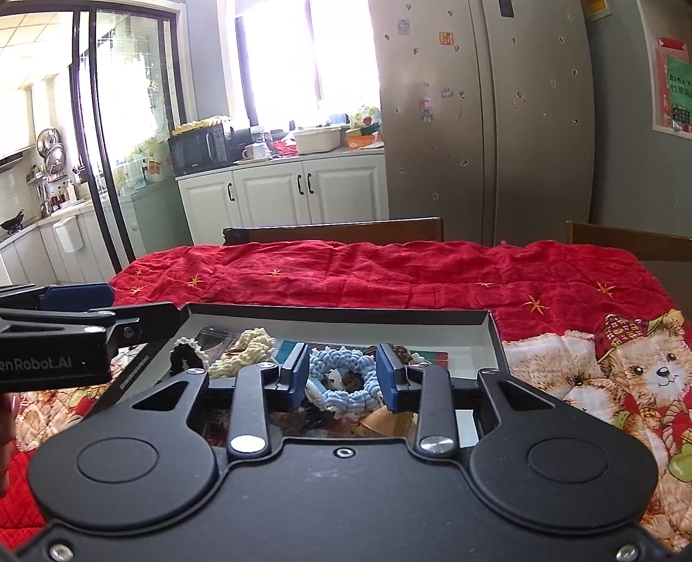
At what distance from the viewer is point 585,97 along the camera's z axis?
868 millimetres

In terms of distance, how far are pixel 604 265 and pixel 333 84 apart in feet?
6.353

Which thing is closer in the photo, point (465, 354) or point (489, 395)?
point (489, 395)

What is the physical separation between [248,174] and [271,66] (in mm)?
848

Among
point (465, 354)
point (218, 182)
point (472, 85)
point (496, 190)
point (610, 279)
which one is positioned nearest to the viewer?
point (465, 354)

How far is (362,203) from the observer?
1673 mm

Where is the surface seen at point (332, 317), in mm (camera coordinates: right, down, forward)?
(-11, 42, 299)

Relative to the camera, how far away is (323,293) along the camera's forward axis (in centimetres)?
38.8

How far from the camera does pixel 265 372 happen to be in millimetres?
91

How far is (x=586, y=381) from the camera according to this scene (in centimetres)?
21.0

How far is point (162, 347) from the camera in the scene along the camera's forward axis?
289 mm

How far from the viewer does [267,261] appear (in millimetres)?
489

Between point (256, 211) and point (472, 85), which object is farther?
point (256, 211)

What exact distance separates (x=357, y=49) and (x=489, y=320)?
6.583 feet

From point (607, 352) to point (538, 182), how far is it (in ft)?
3.596

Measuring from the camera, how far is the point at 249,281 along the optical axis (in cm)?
43.7

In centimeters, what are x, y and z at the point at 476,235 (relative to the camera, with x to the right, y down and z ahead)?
(54.7, -15.0, 125.2)

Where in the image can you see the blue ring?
(344,383)
